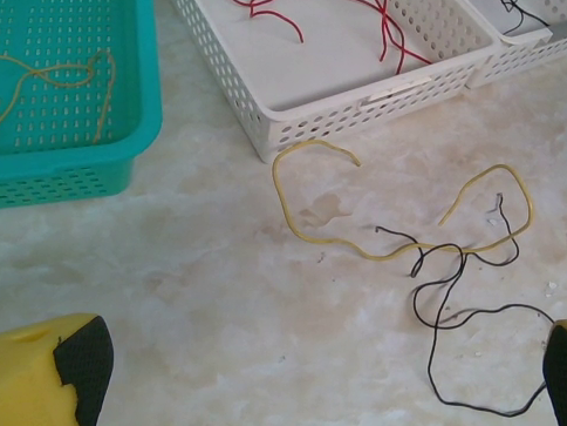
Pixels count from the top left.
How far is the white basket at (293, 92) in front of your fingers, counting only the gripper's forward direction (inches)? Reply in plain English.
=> The approach depth from the fingertips to the white basket at (293, 92) is about 15.2 inches.
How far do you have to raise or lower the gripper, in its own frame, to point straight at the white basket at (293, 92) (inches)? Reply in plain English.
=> For the arm to point straight at the white basket at (293, 92), its up/down shift in the end effector's frame is 2.4 inches down.
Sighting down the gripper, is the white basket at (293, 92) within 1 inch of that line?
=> No
